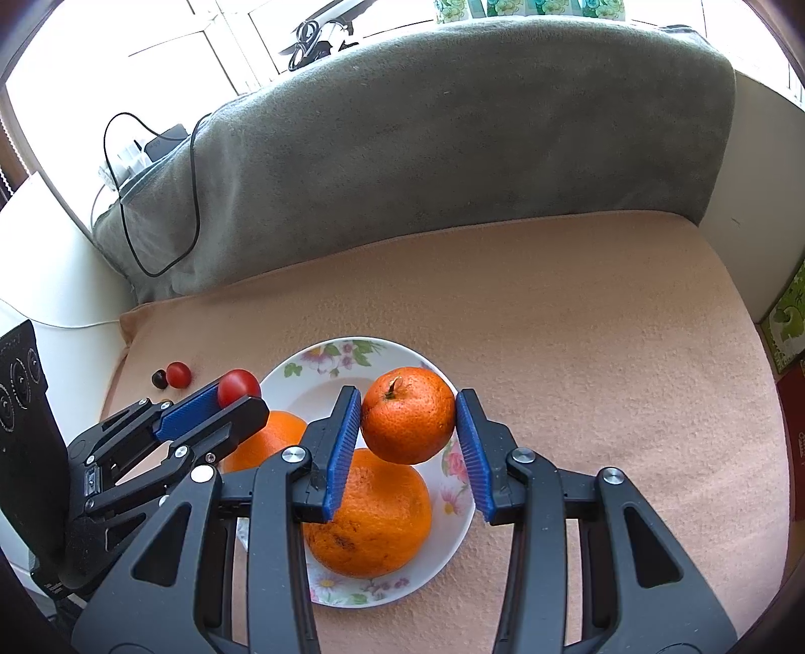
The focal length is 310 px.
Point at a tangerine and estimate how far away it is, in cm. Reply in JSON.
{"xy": [409, 421], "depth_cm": 10.6}
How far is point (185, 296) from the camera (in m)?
0.39
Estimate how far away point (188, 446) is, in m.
0.10
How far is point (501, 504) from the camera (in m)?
0.06
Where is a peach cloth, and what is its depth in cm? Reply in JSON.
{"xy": [579, 327], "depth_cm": 19.6}
